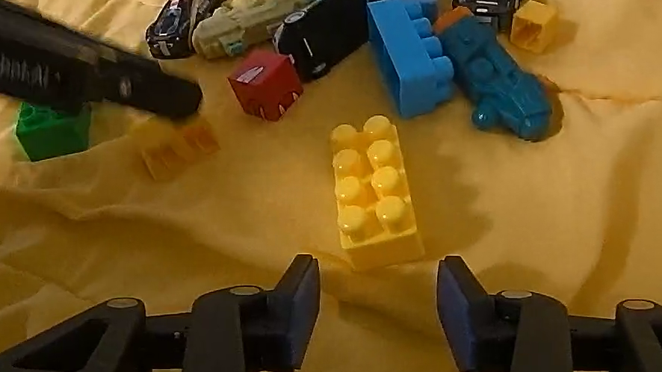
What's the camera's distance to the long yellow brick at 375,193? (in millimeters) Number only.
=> 182
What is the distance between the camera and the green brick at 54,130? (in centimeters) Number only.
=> 22.1
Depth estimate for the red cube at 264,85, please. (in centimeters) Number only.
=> 22.4
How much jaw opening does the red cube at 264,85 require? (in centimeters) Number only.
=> 2.9
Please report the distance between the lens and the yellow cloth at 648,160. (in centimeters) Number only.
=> 19.5
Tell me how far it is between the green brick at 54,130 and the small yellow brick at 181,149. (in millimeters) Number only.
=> 66
